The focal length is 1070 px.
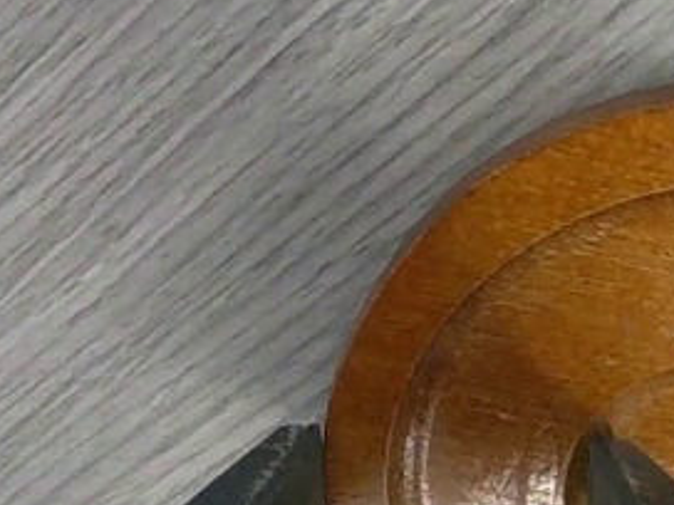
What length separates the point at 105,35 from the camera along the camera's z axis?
146 mm

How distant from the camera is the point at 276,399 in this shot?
0.158 m

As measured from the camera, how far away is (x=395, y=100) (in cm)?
14.0

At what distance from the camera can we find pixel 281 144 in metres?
0.145

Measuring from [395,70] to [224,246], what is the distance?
35 millimetres

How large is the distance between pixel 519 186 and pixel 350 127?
25 millimetres

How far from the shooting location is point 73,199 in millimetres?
154

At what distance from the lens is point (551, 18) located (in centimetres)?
13.3

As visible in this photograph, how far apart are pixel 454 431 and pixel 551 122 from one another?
4.4 centimetres

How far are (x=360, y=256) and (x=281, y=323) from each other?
1.6 centimetres

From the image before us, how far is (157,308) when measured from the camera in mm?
157

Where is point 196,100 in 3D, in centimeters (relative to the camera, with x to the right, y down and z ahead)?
(-1.8, -2.0, 14.6)

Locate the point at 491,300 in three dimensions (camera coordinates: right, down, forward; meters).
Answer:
(0.020, 0.006, 0.139)

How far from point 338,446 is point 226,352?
0.073 ft

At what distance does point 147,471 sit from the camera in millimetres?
166

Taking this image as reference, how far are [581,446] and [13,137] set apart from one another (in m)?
0.088

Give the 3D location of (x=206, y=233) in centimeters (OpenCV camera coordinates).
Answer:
(-1.7, -0.2, 15.2)

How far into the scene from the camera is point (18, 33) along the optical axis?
0.148m
